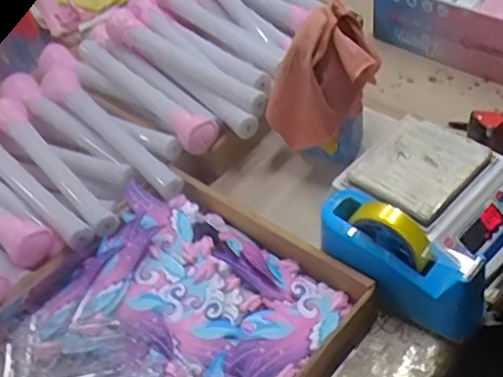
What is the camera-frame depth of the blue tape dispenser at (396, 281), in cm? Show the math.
Edges: (321, 219), (483, 312)
Actual span across the line of sight ≈ 20.9 cm
Apparent span = √((483 − 321)² + (312 − 219)²) = 187 px
Focal length ≈ 600 px
Depth = focal length × actual span / apparent span = 600 × 20.9 / 187 = 67.1 cm
